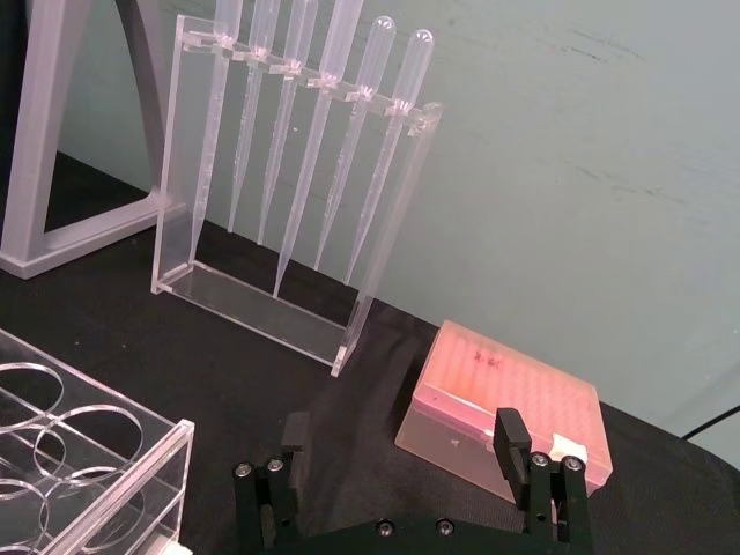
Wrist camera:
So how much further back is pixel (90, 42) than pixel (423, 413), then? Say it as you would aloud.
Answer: Fifty-two centimetres
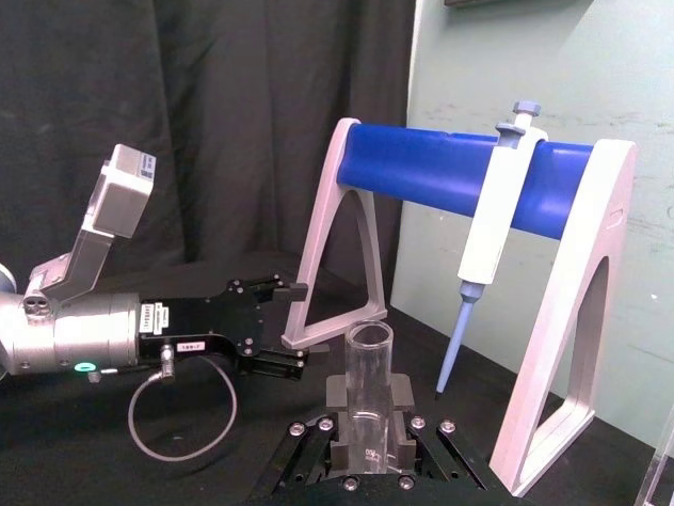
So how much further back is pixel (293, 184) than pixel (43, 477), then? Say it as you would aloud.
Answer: Fifty-three centimetres
